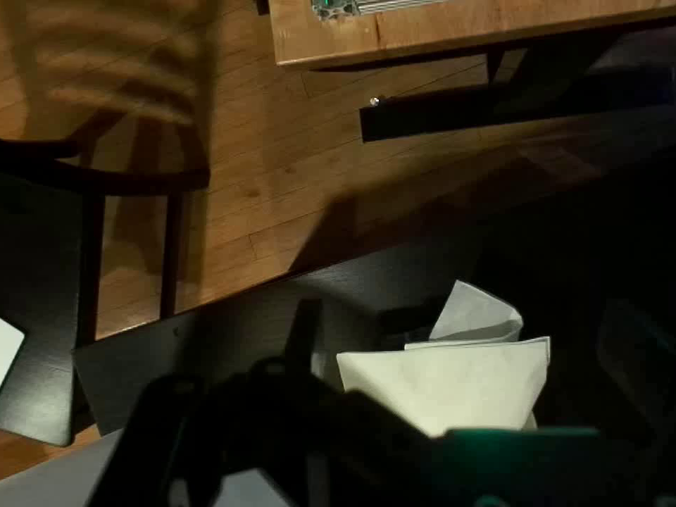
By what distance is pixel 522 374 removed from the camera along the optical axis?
369 millimetres

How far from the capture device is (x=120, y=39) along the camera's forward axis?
133.6cm

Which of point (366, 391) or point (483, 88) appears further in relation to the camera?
point (483, 88)

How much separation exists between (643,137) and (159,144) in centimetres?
113.1

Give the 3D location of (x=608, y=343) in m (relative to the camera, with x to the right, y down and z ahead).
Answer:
(0.082, 0.028, 0.152)

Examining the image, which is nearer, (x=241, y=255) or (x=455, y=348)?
(x=455, y=348)

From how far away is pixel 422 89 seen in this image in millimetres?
1167

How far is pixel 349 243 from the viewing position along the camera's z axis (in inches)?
48.78

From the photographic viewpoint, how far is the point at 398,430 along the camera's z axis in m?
0.088

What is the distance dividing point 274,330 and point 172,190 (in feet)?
2.253

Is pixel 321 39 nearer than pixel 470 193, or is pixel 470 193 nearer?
pixel 321 39

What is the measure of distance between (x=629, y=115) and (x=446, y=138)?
0.391m

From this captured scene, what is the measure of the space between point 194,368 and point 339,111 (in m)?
0.841

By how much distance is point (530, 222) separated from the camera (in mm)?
445

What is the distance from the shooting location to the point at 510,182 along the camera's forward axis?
115.0 cm

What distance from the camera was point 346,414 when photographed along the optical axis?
9.3 cm

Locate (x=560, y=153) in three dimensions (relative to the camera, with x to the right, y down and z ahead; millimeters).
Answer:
(494, -222, 1120)

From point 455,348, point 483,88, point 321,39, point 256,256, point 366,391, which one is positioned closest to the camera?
point 455,348

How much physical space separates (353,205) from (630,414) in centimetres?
85.8

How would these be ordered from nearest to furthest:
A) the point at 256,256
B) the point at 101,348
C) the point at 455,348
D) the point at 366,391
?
the point at 455,348 → the point at 366,391 → the point at 101,348 → the point at 256,256

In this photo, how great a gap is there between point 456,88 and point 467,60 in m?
0.065

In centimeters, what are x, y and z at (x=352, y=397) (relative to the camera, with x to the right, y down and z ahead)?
(0.3, 2.7, 9.8)

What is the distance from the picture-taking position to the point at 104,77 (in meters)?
1.352
